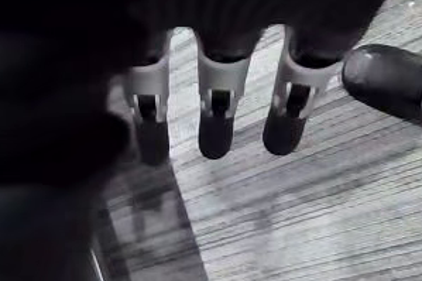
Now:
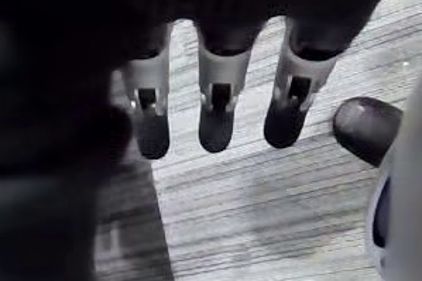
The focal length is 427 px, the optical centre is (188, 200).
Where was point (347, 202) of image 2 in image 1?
[366, 155]
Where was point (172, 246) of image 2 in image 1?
[195, 220]
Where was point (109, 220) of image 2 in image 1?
[130, 203]
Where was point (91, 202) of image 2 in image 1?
on the gripper
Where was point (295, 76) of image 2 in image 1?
on the gripper
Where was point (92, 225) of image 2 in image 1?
on the gripper
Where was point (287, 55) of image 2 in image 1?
on the gripper
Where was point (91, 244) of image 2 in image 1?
on the gripper
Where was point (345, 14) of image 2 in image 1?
on the gripper
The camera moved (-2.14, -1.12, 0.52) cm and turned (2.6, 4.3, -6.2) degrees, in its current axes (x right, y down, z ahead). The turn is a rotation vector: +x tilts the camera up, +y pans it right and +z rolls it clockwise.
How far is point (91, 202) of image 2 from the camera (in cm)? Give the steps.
Same point in image 1: it moves with the camera, so can't triangulate
Depth by eye ≈ 7.1 cm
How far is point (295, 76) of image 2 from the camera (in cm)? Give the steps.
Same point in image 1: it moves with the camera, so can't triangulate
Depth by eye ≈ 13.4 cm
